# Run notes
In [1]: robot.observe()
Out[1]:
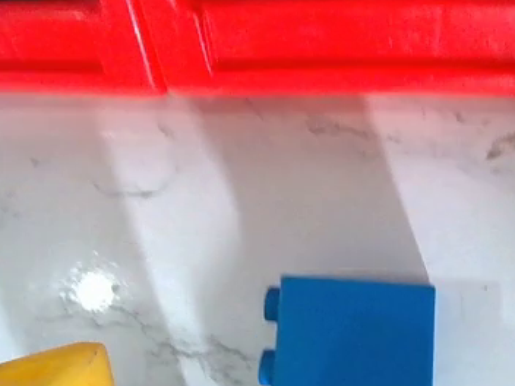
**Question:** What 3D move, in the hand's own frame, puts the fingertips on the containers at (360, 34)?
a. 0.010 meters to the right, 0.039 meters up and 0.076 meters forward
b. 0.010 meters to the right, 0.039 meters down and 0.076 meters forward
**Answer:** a. 0.010 meters to the right, 0.039 meters up and 0.076 meters forward

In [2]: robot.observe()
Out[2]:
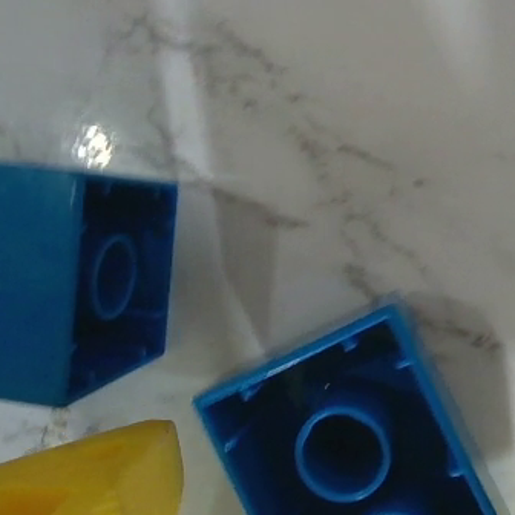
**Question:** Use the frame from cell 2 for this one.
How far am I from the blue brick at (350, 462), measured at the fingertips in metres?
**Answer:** 0.005 meters

